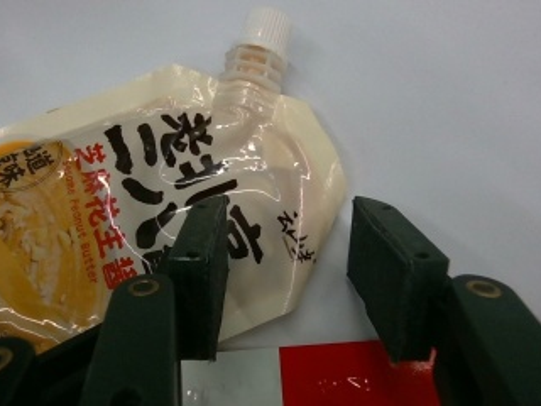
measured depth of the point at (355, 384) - 98 mm.
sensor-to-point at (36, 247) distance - 98 mm.
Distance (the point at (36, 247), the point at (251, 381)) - 69 mm.
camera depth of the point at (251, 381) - 98 mm.
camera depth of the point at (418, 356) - 74 mm.
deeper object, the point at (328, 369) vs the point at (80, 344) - The point at (328, 369).
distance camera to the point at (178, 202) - 113 mm.
